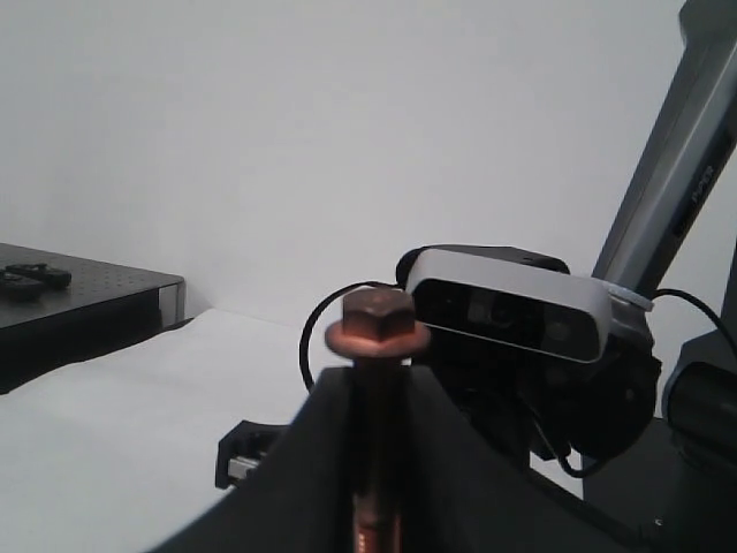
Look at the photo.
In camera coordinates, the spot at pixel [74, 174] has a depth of 40.8 inches.
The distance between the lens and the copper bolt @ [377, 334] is 4.2 inches.
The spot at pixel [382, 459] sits 4.2 inches from the camera.
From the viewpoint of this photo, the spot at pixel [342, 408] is 3.8 inches away.
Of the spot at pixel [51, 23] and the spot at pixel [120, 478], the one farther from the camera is the spot at pixel [51, 23].
